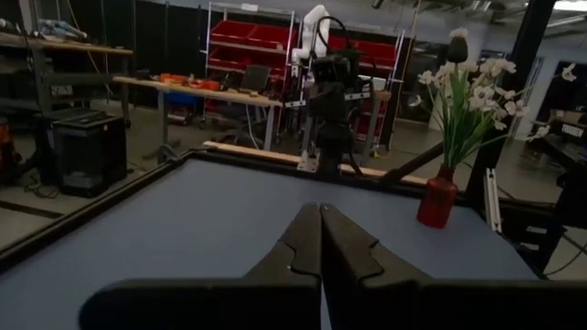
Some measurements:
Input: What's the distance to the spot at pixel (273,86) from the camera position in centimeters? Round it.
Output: 308
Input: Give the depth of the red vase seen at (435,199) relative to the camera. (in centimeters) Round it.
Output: 60
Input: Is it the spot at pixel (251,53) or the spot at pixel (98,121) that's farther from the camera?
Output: spot at pixel (251,53)
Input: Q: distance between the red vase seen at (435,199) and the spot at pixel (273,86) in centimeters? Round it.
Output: 268
